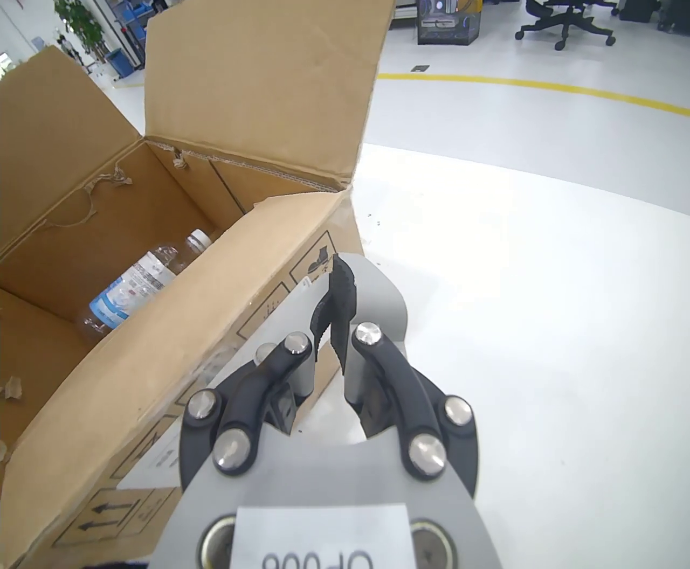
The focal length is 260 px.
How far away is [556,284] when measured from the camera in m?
0.239

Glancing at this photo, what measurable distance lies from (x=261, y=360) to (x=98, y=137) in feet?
1.208

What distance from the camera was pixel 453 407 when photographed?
0.216 ft

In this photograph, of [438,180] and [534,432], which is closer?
[534,432]

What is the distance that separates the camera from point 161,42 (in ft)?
0.730

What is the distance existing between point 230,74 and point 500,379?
32.0 cm

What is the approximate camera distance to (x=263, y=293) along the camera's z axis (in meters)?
0.127

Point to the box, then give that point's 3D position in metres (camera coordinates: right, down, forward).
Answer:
(208, 298), at (-0.067, 0.013, 0.138)

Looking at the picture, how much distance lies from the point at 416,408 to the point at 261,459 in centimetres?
3.8

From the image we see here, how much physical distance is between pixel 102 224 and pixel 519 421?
47.1cm

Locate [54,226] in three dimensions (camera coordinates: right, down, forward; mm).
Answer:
(-309, -54, 270)

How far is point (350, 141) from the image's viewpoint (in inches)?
5.62

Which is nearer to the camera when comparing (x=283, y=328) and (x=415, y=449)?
(x=415, y=449)

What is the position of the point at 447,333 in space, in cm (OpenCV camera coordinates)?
(10.8, 5.6, 24.3)

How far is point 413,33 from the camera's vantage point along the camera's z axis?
2.441m

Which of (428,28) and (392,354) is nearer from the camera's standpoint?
(392,354)

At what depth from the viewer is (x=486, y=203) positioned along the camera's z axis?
0.312 meters

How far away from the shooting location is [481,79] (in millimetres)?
1667
